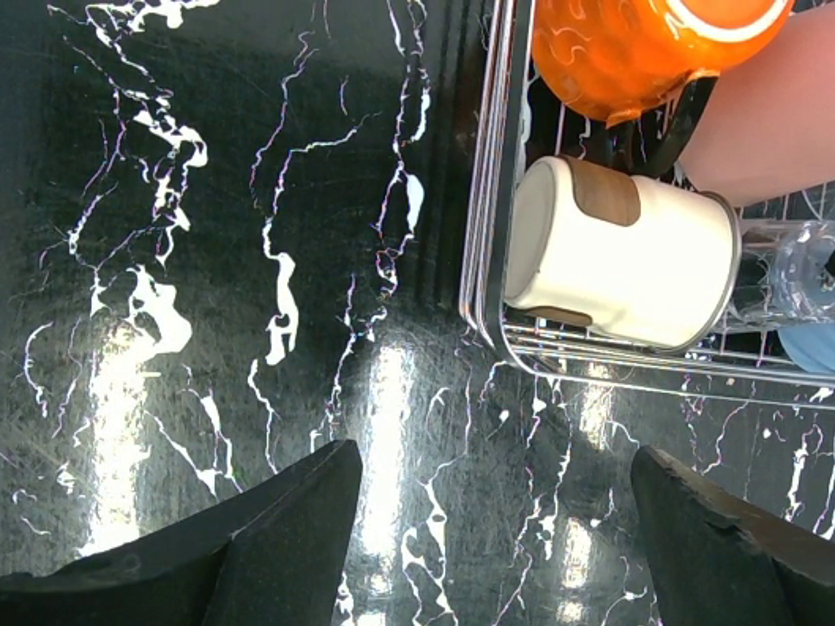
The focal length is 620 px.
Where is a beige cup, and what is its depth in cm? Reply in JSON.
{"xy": [621, 253], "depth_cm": 24.3}
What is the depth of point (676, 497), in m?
0.12
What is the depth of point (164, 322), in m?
0.27
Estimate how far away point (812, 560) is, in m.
0.08
